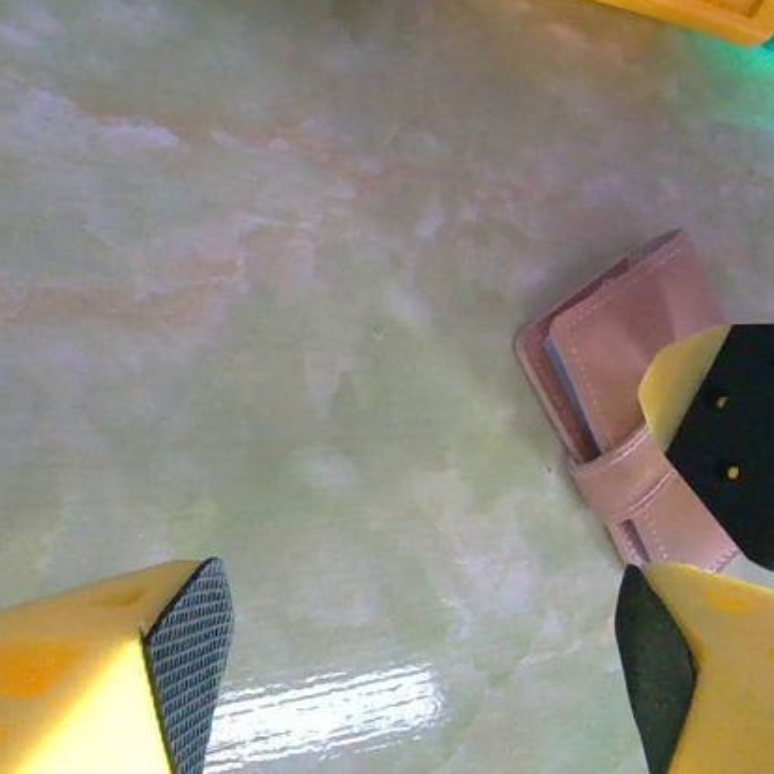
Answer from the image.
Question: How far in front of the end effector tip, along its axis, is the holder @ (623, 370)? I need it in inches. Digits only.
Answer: 5.1

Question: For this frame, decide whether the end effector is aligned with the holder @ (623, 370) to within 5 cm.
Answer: No

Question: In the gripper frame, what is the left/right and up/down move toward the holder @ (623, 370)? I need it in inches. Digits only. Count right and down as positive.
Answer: 2.4, 2.1

